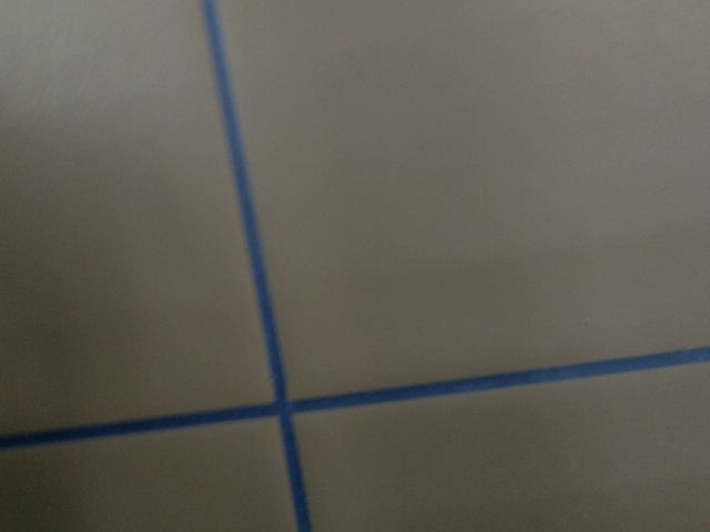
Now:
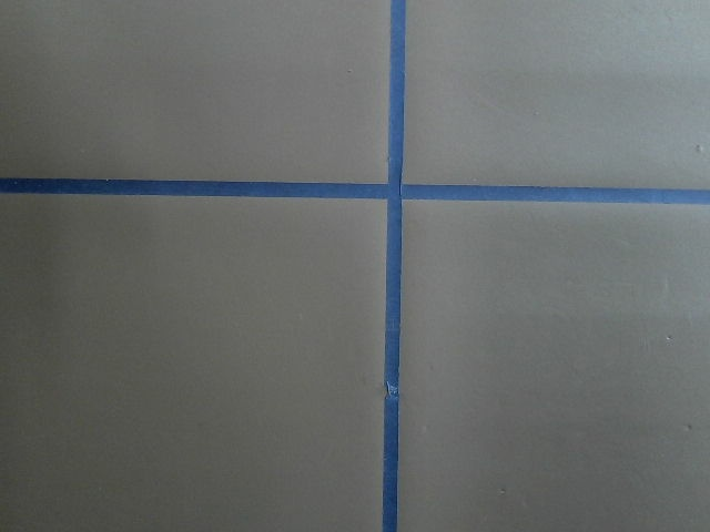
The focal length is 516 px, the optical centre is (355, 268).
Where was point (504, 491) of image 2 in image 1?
out of view
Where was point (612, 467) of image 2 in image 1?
out of view
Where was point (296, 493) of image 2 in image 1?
out of view
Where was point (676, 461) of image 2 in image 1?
out of view
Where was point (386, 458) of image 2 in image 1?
out of view
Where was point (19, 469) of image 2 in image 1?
out of view
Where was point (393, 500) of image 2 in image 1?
out of view
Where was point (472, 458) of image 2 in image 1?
out of view
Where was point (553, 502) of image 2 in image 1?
out of view
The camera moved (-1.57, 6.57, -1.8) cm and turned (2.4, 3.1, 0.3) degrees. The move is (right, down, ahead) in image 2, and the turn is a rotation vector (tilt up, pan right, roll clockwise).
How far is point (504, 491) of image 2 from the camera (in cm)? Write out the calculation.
In image 1: out of view, so can't triangulate
Depth by eye ≈ 34.4 cm
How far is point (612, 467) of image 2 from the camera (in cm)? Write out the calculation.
In image 1: out of view, so can't triangulate
Depth by eye ≈ 34.6 cm
